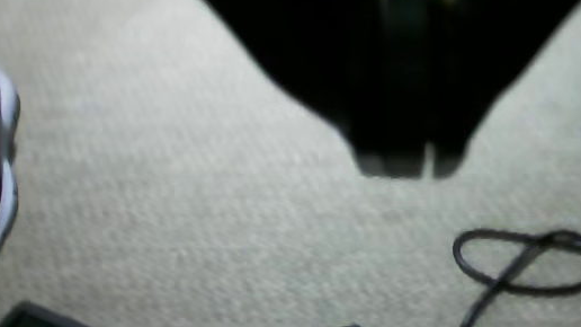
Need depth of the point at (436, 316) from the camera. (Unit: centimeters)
59.6 cm.
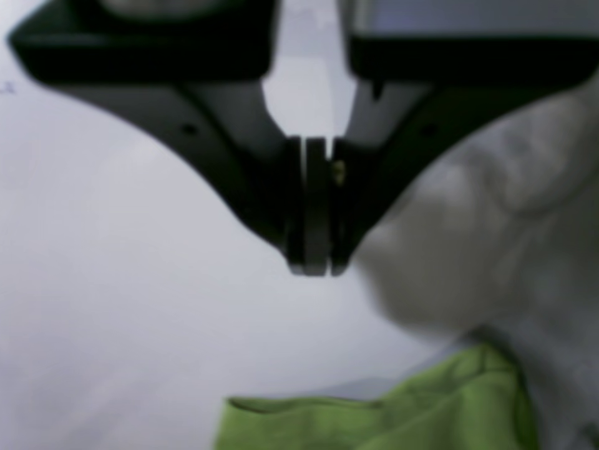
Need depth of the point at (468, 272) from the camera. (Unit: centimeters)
19.5 cm.
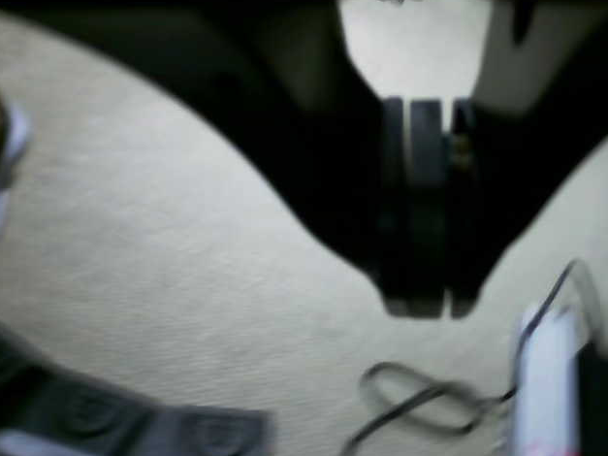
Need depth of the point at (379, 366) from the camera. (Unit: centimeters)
63.8 cm.
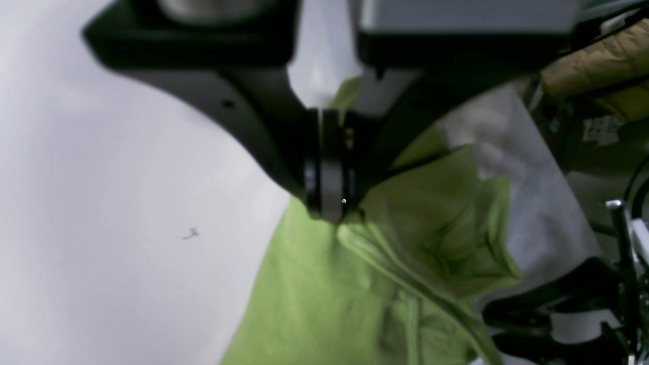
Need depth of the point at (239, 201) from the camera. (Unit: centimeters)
14.6 cm.
